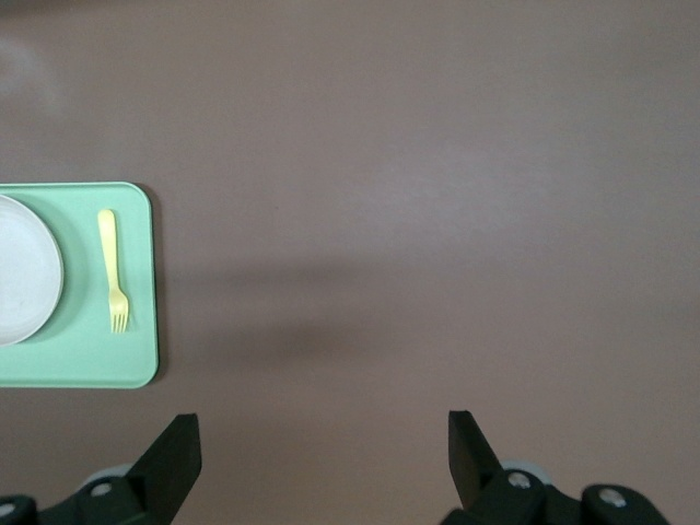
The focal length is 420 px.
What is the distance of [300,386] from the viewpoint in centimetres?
54.4

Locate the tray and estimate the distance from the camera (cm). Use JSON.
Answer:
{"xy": [98, 354], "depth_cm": 55.2}

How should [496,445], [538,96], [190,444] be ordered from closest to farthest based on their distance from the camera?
[190,444] < [538,96] < [496,445]

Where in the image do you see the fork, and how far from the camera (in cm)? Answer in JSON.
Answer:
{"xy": [114, 270], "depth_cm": 54.1}

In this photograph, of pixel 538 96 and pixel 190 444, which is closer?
pixel 190 444

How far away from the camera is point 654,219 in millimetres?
503

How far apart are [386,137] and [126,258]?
1.193 feet

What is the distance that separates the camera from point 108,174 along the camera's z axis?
21.09 inches

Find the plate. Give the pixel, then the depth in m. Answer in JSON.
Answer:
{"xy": [23, 283], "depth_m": 0.549}

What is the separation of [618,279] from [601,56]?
0.871 feet

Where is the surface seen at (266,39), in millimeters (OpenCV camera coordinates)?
(-105, -273, 512)

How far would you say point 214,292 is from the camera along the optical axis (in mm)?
541

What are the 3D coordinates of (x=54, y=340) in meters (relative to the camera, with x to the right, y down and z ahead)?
(-0.395, 0.101, 0.554)

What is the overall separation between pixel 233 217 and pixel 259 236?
41 mm

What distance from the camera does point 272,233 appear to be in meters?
0.530

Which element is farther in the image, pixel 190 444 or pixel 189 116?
pixel 189 116

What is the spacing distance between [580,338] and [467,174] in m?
0.246

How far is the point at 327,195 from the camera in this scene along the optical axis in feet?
1.716

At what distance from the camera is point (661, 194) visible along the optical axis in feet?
1.642

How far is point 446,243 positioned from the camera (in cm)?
52.0
